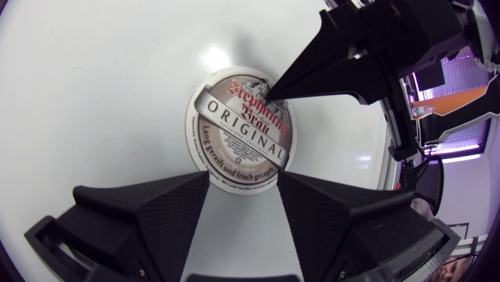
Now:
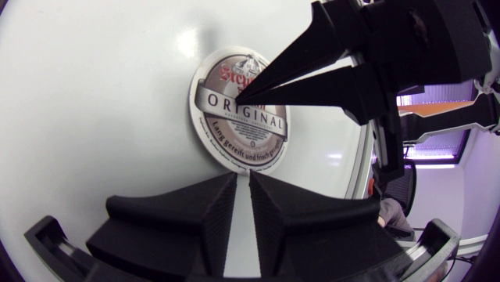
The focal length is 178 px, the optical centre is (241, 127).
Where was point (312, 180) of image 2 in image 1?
hidden
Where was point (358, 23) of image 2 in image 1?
on the gripper
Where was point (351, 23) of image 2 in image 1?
on the gripper
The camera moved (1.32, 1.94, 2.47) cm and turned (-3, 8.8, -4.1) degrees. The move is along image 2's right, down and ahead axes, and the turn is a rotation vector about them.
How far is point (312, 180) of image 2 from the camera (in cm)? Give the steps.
In image 1: hidden, so can't triangulate
Estimated depth ≈ 20.1 cm
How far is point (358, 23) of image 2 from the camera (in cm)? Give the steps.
In image 1: it moves with the camera, so can't triangulate
Estimated depth ≈ 6.7 cm
